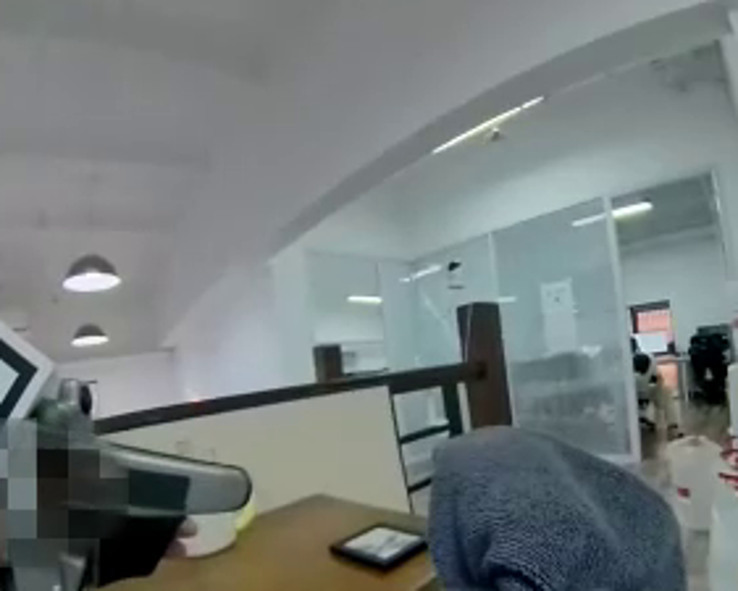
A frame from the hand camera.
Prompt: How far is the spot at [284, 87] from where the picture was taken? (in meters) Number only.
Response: 3.21

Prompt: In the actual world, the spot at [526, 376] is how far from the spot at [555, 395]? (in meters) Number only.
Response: 0.36

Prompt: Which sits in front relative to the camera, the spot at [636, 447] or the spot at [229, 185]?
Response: spot at [636, 447]

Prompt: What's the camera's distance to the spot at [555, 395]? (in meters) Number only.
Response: 3.24

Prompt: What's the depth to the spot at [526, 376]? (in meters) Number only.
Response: 3.51

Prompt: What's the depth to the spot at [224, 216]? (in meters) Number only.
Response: 4.10

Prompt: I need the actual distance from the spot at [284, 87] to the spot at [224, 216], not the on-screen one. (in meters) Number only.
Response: 1.39

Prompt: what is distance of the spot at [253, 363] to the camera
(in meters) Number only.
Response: 4.23

